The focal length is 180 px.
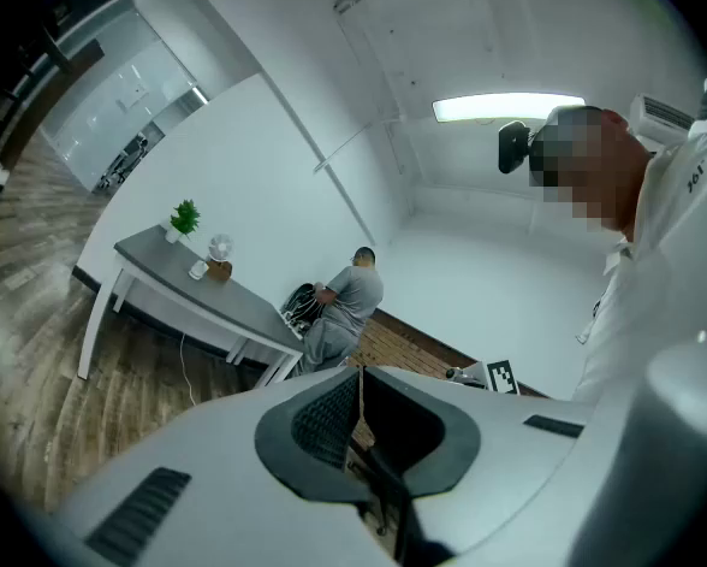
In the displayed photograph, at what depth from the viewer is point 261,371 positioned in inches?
74.54

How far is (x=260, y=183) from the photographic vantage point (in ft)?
4.305

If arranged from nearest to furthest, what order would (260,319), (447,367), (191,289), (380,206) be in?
(191,289)
(260,319)
(447,367)
(380,206)

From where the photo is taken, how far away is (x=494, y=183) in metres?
1.659

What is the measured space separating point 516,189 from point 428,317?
6.041 feet

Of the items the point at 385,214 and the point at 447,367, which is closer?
the point at 447,367

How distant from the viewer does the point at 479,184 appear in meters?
1.814

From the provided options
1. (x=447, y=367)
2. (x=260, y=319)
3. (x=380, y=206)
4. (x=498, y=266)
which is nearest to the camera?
(x=260, y=319)

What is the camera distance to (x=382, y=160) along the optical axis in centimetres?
200.0

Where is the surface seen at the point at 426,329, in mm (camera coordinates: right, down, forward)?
(768, 489, 1811)

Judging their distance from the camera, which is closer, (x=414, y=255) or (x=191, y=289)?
(x=191, y=289)

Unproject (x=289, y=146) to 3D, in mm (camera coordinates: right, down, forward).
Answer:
(-579, -1212, 1331)

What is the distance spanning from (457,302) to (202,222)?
2471 mm

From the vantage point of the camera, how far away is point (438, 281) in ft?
6.610

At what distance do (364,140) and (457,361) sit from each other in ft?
8.456

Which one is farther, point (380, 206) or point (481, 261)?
point (380, 206)

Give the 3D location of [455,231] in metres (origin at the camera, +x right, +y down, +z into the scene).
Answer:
(1.396, -0.712, 2.237)

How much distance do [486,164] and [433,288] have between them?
5.257 feet

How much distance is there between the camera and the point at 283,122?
120.0cm

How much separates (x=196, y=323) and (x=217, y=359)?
0.425m

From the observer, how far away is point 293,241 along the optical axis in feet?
5.629

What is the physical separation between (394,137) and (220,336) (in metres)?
3.038

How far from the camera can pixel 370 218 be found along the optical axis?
2222mm
